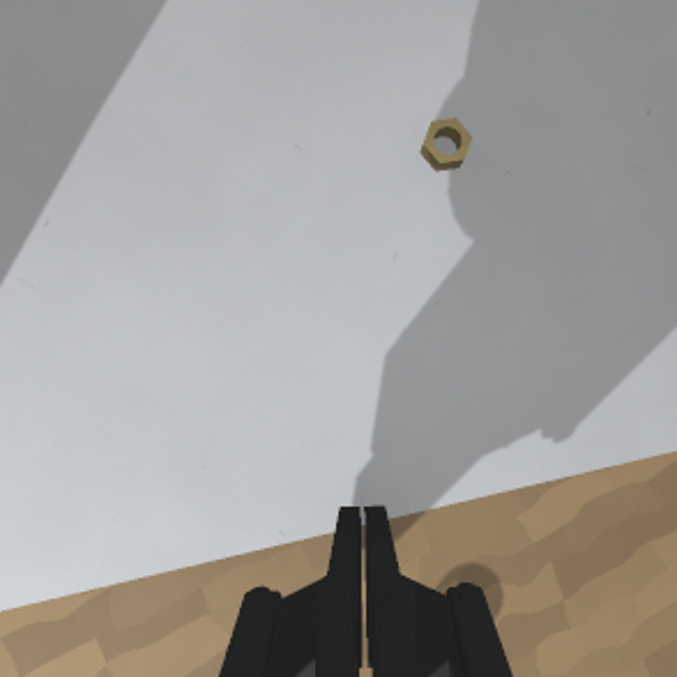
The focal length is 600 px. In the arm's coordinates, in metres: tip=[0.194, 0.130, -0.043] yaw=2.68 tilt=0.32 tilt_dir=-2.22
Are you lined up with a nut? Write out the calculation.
Nut: pixel (447, 132)
Spot straight below the gripper: (361, 529)
Offset right in the image ≈ 0.027 m
Offset up in the image ≈ 0.116 m
Image right, in the arm's axes = (cos(yaw), sin(yaw)) = (cos(2.68), sin(2.68)) = (-0.895, 0.445)
Image up, in the arm's axes = (-sin(yaw), cos(yaw)) = (-0.445, -0.895)
Move = offset right × image right + offset up × image up = 0.027 × (-0.895, 0.445) + 0.116 × (-0.445, -0.895) = (-0.076, -0.092) m
New position = tip + move = (0.194, 0.130) + (-0.076, -0.092) = (0.118, 0.038) m
Length of the move = √((-0.076)² + (-0.092)²) = 0.119 m
Lined up (within 0.02 m)? 0.119 ≥ 0.02, so no
